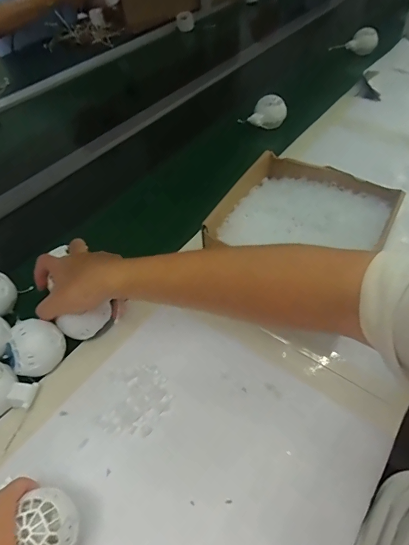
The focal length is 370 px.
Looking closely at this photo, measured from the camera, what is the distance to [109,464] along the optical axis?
36.6cm

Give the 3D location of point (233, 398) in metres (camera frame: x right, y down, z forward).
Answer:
(0.031, 0.136, 0.404)

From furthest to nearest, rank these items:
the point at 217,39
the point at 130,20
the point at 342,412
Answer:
the point at 217,39
the point at 130,20
the point at 342,412

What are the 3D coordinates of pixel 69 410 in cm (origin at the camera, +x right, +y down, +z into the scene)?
(-14.4, 14.7, 40.0)

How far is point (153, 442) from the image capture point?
380mm

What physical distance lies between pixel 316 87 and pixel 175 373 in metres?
1.007

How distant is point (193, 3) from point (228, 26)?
134 millimetres

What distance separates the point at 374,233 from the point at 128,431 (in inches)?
14.87

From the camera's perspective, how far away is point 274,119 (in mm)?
740

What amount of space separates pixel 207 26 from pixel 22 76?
2.051 ft

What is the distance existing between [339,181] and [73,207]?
3.323 ft

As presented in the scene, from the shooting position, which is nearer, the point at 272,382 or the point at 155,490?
the point at 155,490

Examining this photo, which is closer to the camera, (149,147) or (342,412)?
(342,412)

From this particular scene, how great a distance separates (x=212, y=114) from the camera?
3.583 feet

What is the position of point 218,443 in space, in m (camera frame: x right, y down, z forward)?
(0.015, 0.173, 0.381)

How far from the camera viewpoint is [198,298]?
352 millimetres

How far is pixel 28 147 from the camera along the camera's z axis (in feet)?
4.375

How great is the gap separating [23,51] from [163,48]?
17.32 inches

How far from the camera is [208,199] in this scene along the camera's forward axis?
4.060 feet

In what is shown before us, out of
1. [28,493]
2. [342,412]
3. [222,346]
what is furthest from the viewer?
[222,346]

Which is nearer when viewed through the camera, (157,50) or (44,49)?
(44,49)

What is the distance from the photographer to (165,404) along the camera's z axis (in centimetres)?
39.8

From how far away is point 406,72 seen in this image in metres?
0.888
